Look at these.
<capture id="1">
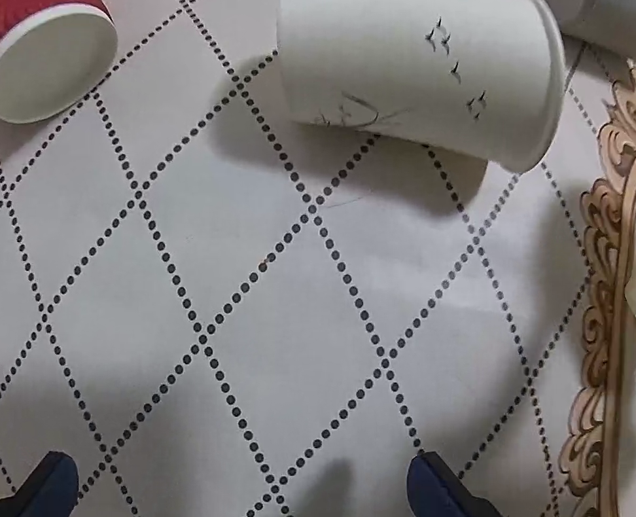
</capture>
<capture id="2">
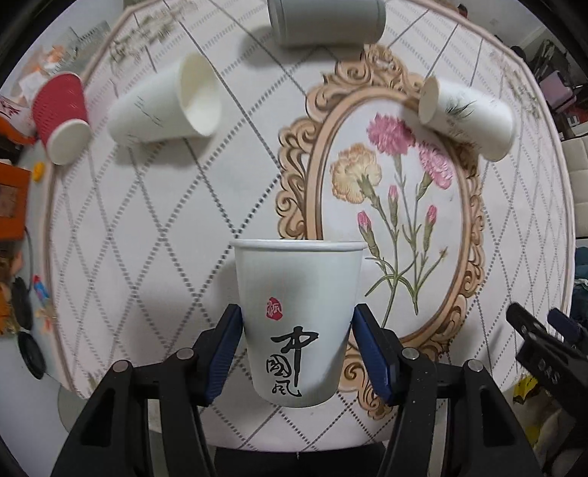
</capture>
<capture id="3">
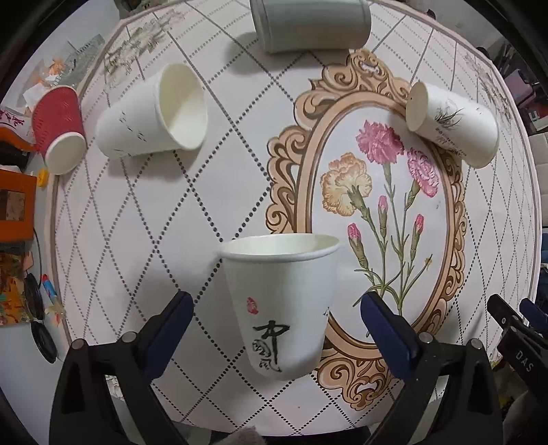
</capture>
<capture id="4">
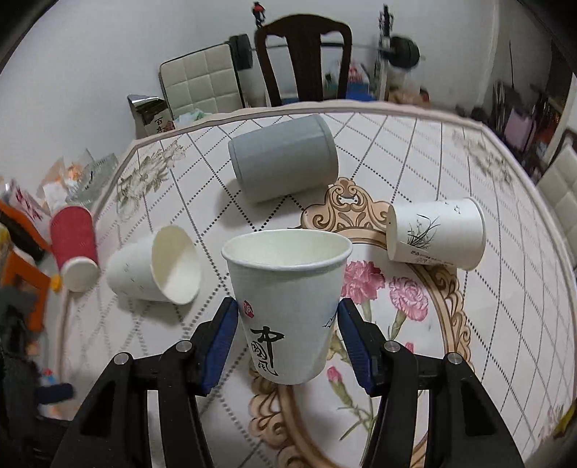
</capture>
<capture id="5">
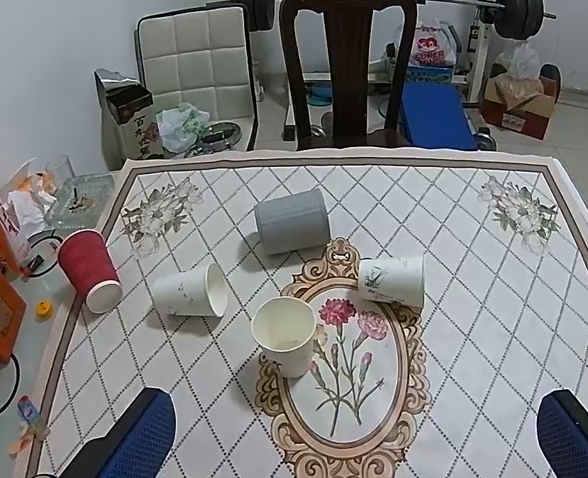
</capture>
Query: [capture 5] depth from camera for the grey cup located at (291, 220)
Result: 0.616 metres or so.
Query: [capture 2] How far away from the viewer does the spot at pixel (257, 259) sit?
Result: Close to 0.092 metres.
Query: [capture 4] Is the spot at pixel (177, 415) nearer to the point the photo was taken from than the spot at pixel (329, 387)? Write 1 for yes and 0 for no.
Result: 1
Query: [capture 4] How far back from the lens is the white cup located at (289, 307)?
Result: Around 0.093 metres.
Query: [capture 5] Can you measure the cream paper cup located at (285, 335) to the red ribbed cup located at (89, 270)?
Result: It's about 0.319 metres.
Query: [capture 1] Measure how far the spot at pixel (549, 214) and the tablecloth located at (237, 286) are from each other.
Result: Approximately 0.142 metres.
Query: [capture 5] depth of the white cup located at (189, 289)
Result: Maybe 0.559 metres.
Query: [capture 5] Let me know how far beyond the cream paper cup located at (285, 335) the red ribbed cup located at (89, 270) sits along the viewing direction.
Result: By about 0.109 metres.
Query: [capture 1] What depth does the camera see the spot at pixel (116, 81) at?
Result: Approximately 0.154 metres.
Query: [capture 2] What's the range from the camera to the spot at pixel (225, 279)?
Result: I'd estimate 0.178 metres.
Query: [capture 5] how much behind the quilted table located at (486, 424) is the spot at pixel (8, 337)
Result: Close to 0.129 metres.
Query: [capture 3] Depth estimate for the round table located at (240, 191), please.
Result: It's 0.163 metres away.
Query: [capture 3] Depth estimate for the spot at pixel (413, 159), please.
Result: I'd say 0.160 metres.
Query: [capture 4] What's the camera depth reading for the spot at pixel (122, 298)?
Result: 0.205 metres from the camera.
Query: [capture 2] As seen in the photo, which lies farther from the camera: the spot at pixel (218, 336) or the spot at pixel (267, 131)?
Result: The spot at pixel (267, 131), by depth.
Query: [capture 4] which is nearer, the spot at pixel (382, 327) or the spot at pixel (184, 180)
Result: the spot at pixel (382, 327)
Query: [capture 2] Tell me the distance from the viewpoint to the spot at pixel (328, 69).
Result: That's 0.187 metres.
